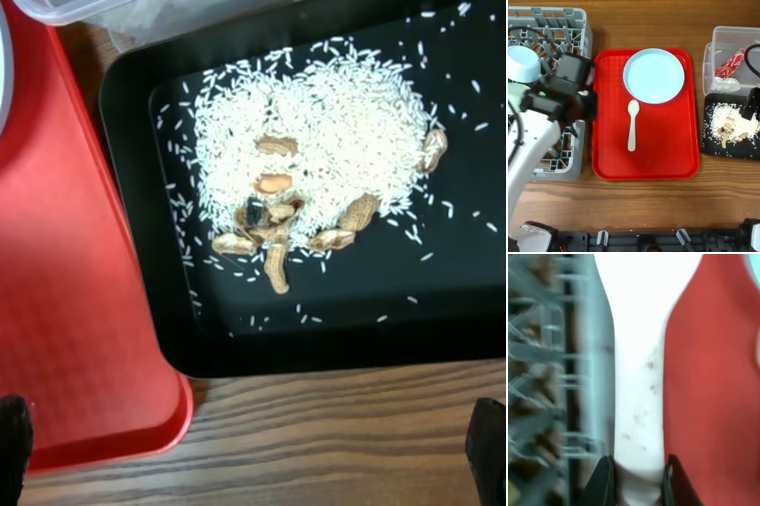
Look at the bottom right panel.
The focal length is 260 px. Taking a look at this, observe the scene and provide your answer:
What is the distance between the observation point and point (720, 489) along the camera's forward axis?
0.25 m

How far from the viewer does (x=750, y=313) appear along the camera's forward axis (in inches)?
9.37

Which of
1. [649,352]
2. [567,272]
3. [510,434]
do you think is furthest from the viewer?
[567,272]

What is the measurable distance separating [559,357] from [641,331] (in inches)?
6.84

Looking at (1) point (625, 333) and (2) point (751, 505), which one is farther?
(2) point (751, 505)

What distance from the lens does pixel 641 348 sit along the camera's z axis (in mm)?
73

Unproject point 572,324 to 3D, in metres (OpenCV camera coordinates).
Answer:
(-0.057, -0.052, 0.242)

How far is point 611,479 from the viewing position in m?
0.07

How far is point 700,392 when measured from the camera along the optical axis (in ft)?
0.80

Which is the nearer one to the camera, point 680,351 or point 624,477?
point 624,477

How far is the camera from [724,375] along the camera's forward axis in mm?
242

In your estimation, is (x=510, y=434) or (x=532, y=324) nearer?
(x=510, y=434)

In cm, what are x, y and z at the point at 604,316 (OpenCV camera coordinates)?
(-1.7, -3.7, 15.1)

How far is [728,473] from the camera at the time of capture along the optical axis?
0.804 feet

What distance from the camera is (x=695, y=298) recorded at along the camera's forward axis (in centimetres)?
24.0

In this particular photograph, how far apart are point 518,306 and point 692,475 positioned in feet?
0.74

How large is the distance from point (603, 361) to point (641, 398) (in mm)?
79

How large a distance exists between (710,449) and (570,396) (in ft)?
0.46

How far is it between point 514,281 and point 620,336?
0.20 metres

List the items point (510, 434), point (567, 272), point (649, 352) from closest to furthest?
point (649, 352)
point (510, 434)
point (567, 272)

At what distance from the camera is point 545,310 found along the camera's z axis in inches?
9.12

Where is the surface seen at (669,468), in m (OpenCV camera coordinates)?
(0.011, 0.028, 0.080)

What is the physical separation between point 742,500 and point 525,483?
0.685 feet
